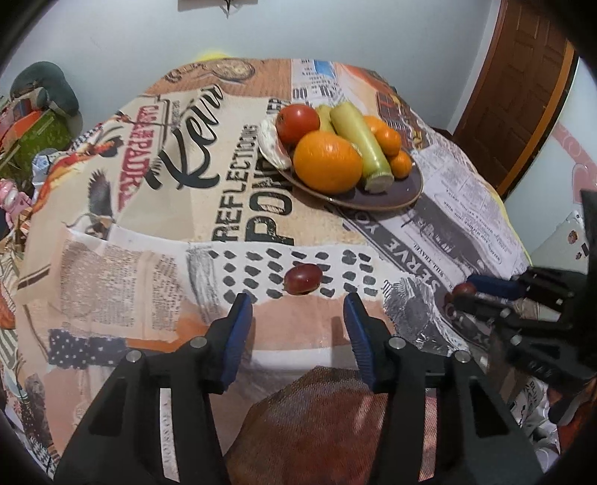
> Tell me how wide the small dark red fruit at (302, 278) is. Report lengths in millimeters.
My estimate is 21 millimeters.
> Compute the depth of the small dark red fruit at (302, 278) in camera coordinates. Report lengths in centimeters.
Roughly 15.8 centimeters.
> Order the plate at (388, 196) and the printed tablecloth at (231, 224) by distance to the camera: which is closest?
It's the printed tablecloth.
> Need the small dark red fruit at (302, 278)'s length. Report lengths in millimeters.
29 millimeters end to end.
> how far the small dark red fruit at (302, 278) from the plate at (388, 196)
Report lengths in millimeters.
About 145 millimeters.
